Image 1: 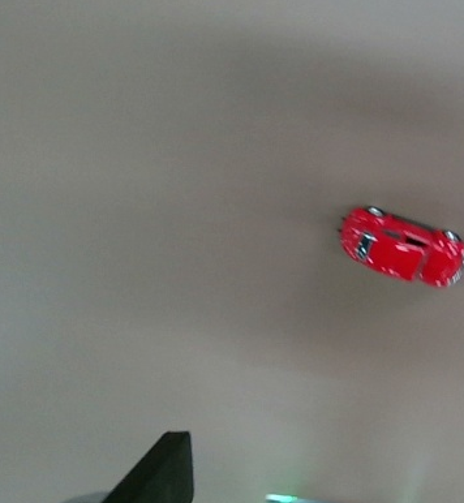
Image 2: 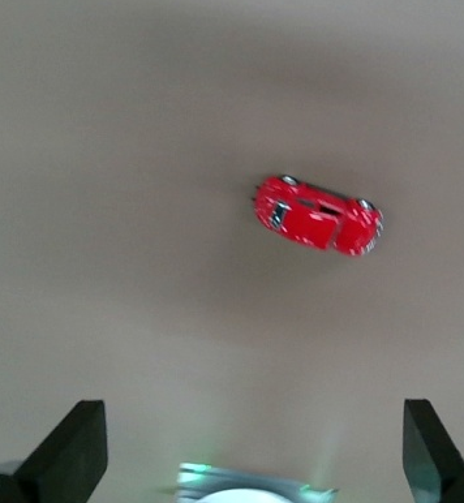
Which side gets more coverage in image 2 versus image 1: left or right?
Right.
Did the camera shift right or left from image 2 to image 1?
Left.
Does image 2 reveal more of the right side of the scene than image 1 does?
Yes.
